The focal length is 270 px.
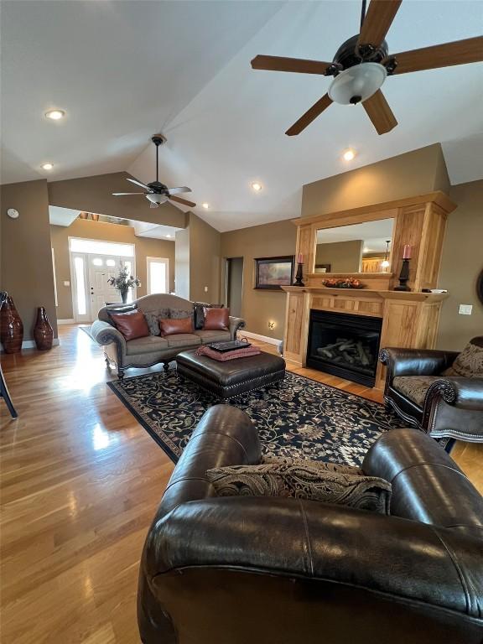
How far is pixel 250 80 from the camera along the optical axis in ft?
9.40

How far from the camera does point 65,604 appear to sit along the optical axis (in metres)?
1.14

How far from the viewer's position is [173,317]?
4492 millimetres

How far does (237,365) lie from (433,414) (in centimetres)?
178

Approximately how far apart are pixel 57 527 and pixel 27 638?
49cm

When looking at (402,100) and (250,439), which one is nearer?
(250,439)

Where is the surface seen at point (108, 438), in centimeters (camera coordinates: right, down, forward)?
(-111, 97, 226)

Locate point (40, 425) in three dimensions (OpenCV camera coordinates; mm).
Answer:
(-1771, 913, 2379)

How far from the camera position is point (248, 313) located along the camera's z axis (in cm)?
653

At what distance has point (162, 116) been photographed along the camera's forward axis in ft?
11.5

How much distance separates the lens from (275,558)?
50 cm

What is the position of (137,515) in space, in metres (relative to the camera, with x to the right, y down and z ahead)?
(-0.60, 1.11, 1.55)

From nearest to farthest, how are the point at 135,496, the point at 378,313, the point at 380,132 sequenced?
the point at 135,496 < the point at 380,132 < the point at 378,313

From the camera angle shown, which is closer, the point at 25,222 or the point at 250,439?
the point at 250,439

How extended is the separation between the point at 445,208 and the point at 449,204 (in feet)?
0.16

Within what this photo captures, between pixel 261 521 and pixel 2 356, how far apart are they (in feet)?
17.6

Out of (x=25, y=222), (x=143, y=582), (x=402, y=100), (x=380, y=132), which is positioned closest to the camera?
(x=143, y=582)

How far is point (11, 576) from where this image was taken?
1.22 meters

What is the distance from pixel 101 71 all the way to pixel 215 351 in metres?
2.83

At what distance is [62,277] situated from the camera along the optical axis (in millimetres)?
7199

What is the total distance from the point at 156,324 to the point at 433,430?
144 inches

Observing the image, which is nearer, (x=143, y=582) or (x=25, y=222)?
(x=143, y=582)

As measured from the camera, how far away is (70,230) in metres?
7.17
